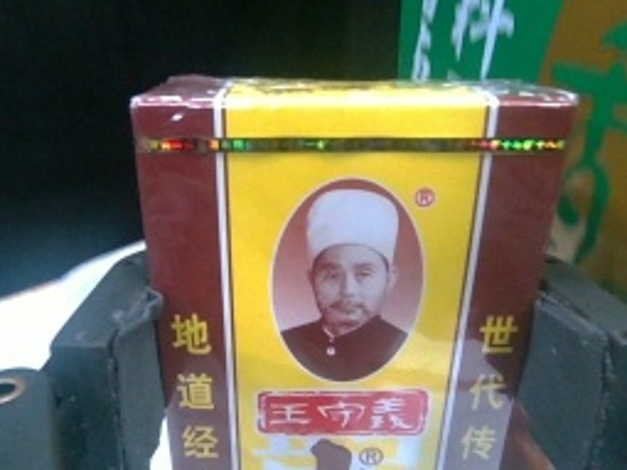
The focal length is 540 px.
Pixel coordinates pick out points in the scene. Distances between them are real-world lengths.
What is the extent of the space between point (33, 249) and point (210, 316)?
1.166 metres

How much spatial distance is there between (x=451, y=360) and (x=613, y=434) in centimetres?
2.4

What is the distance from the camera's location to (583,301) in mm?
82

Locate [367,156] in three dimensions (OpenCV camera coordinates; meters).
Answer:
(0.007, -0.011, 0.076)

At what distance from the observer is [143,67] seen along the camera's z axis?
3.491 ft

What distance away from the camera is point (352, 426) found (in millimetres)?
91

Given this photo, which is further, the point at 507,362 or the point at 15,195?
the point at 15,195

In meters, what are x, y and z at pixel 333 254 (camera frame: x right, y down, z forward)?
(0.003, 0.003, 0.081)

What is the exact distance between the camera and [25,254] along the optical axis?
1.089 m

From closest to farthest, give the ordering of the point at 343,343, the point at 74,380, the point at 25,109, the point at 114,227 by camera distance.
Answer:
the point at 74,380
the point at 343,343
the point at 25,109
the point at 114,227

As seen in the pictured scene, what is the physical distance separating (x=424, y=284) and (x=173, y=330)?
0.040 m

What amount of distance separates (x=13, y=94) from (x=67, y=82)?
0.098 m

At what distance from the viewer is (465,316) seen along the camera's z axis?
85 mm

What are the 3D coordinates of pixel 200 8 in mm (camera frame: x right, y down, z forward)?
(-229, -456, 1081)

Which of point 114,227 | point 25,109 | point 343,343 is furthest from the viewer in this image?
point 114,227

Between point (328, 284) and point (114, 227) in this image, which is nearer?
point (328, 284)

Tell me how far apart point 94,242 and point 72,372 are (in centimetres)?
120.1

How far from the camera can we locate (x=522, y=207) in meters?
0.080

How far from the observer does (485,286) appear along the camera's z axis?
0.274 feet

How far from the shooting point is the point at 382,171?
0.252ft

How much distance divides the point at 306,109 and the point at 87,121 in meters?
1.088

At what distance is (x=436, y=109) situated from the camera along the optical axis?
0.074m

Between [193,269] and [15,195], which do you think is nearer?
[193,269]
